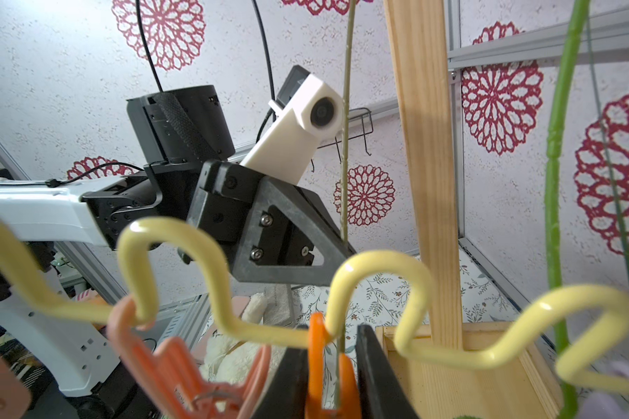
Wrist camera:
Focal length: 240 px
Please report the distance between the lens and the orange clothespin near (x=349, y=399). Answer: Around 7.0 cm
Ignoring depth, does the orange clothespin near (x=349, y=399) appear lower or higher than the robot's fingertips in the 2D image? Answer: Lower
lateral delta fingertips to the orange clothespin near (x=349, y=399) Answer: 0.4 cm to the right
